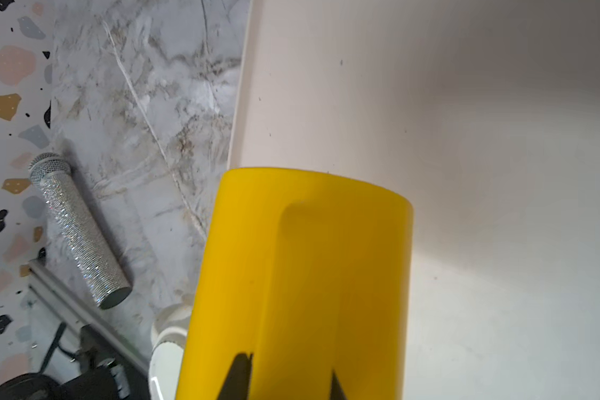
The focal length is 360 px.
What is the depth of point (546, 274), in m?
0.19
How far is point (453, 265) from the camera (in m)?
0.21
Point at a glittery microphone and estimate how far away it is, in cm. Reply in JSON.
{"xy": [108, 283], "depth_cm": 41.5}
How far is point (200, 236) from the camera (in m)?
0.35
